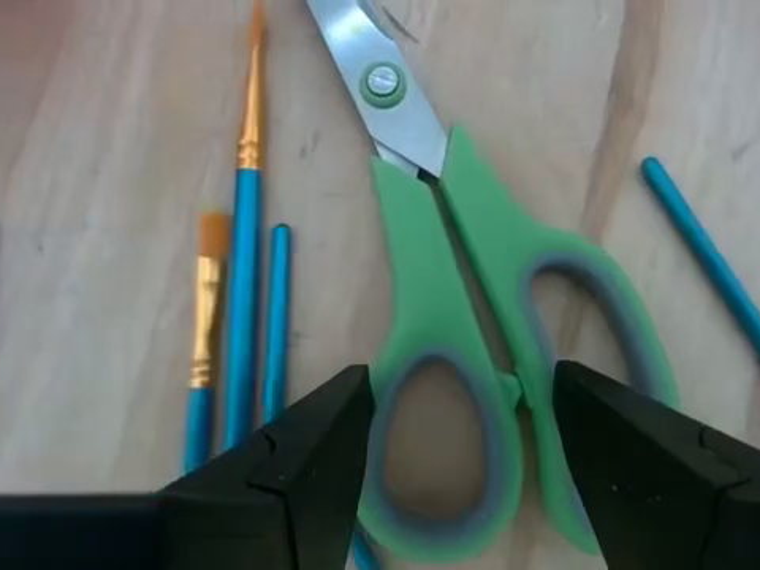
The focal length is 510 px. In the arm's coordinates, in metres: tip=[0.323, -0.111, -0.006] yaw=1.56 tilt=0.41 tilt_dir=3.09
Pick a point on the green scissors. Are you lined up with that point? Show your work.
Green scissors: pixel (485, 364)
Where the gripper would land: (456, 379)
Error right in the image ≈ 0.006 m
Error up in the image ≈ 0.003 m
Image right, in the arm's axes = (cos(yaw), sin(yaw)) = (cos(1.56), sin(1.56)) = (0.011, 1.000)
Image up, in the arm's axes = (-sin(yaw), cos(yaw)) = (-1.000, 0.011)
Move = error right * image right + error up * image up = 0.006 * (0.011, 1.000) + 0.003 * (-1.000, 0.011) = (-0.003, 0.006) m
New position = tip + move = (0.323, -0.111) + (-0.003, 0.006) = (0.320, -0.105) m
Distance to move = sqrt((-0.003)^2 + 0.006^2) = 0.007 m
Lined up (within 0.02 m)? 0.007 < 0.02, so yes
